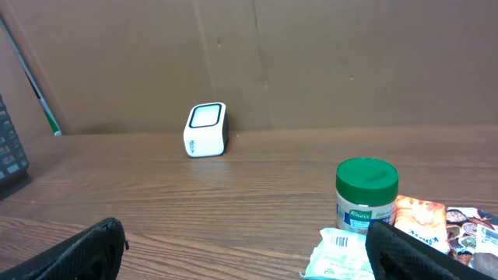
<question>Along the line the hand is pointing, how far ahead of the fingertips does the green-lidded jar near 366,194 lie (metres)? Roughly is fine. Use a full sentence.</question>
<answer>Ignoring sideways offset, the green-lidded jar near 366,194 is ahead of the fingertips along the gripper's pointing direction by 0.15 metres.</answer>
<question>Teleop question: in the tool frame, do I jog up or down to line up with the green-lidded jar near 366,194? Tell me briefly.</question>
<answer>Move down.</answer>
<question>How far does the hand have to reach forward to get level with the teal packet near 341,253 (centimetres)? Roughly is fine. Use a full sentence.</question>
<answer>To be level with the teal packet near 341,253, the gripper must still advance 12 centimetres.</answer>
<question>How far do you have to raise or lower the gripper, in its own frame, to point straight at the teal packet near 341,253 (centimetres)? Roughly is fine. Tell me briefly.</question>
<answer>It's 15 centimetres down.</answer>
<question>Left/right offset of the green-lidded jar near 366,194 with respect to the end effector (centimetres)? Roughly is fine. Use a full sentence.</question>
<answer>Measured left/right from the fingertips, the green-lidded jar near 366,194 sits 13 centimetres right.</answer>
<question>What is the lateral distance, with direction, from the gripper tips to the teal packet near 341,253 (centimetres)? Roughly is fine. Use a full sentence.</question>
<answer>The TCP must translate sideways to align with the teal packet near 341,253, by 10 centimetres right.</answer>
